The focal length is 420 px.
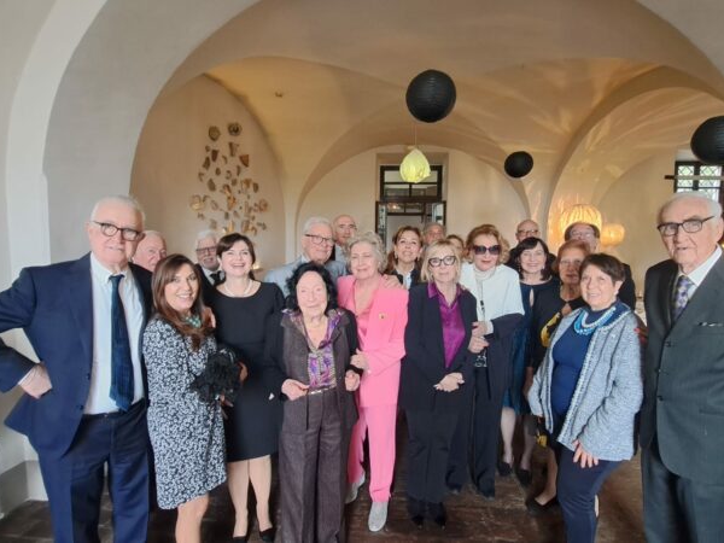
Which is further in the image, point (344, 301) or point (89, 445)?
point (344, 301)

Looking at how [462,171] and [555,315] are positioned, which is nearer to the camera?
[555,315]

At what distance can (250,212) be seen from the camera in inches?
279

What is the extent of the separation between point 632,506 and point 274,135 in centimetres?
711

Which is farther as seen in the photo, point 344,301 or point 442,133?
point 442,133

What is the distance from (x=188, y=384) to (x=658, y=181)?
12613 millimetres

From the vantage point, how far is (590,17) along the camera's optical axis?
3707 millimetres

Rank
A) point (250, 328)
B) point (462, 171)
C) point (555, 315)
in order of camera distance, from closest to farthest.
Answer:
point (250, 328), point (555, 315), point (462, 171)

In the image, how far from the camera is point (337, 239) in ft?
11.8

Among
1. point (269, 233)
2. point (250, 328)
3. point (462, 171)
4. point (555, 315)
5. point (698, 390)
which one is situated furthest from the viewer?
point (462, 171)

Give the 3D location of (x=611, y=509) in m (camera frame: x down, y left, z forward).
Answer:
(1.62, -1.70, 2.77)

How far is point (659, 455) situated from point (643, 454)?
12 centimetres

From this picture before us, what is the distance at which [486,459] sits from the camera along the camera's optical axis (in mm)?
2833

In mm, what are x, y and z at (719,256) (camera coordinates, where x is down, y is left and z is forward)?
(-61, -1444, 1620)

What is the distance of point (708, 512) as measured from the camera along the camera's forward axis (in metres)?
1.65

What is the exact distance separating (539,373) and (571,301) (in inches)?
27.2

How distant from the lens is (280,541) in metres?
2.40

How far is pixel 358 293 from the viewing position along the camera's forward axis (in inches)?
97.7

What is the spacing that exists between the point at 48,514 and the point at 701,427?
3.64m

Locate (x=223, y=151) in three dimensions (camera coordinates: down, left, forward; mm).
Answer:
(-1784, 2042, 6283)

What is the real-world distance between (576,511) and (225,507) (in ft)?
7.07

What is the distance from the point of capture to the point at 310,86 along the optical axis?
237 inches

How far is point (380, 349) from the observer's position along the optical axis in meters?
2.38
